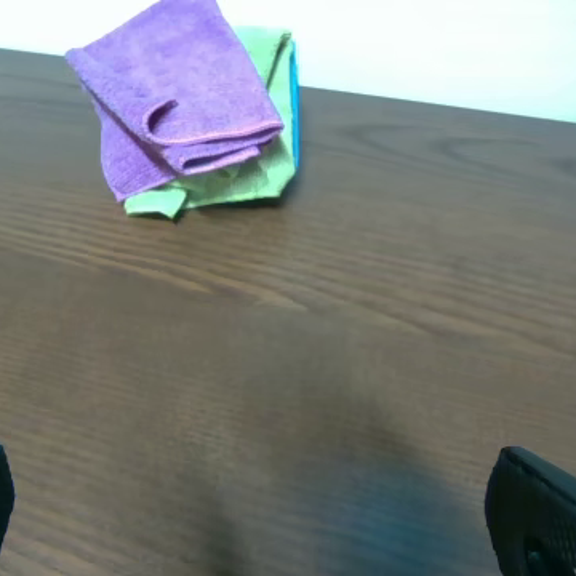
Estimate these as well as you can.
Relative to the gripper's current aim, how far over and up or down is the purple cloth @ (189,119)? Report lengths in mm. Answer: 36 mm to the left and 23 mm up to line up with the purple cloth.
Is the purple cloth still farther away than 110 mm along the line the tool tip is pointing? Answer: Yes
